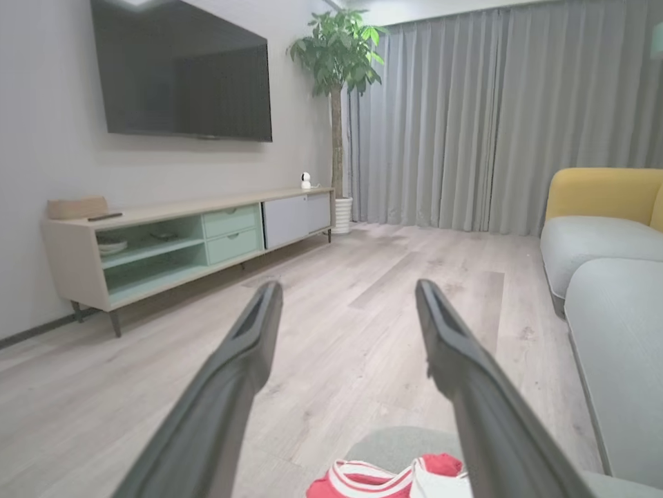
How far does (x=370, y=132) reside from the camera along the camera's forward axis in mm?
3879

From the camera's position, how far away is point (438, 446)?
0.435 metres

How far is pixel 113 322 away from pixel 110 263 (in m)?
0.268

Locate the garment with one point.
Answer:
[380,481]

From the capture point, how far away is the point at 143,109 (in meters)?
1.771

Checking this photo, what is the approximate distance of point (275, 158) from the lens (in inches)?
111.98

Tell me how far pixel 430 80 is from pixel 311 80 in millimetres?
1250

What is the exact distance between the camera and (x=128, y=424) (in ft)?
3.243

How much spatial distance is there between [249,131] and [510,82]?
247.0 centimetres

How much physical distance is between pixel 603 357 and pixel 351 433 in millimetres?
701

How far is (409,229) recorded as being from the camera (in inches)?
145.55

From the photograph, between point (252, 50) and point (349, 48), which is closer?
point (252, 50)

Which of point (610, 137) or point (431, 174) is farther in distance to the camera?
point (431, 174)

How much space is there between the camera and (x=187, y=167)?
2.145 m

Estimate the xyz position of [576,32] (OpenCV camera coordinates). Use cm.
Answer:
(211.7, -188.3, 280.6)

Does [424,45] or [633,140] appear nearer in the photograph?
[633,140]

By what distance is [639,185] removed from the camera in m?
2.112

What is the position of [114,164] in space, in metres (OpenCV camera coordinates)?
(-1.112, -0.434, 1.771)

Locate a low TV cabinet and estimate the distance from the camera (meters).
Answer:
(180, 236), 1.897 meters
